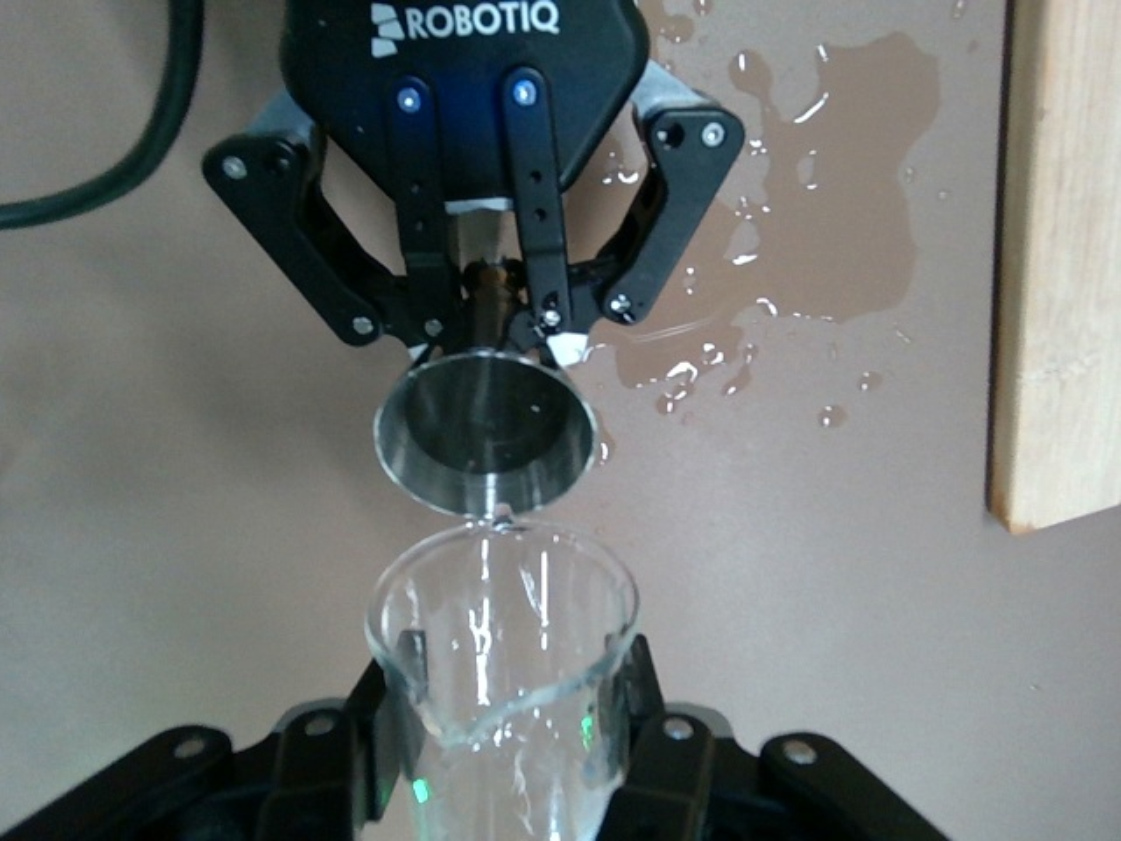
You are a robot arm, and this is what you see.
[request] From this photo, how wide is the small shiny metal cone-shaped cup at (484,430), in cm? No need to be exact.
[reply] around 5 centimeters
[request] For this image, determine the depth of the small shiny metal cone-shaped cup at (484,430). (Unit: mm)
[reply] around 150 millimeters
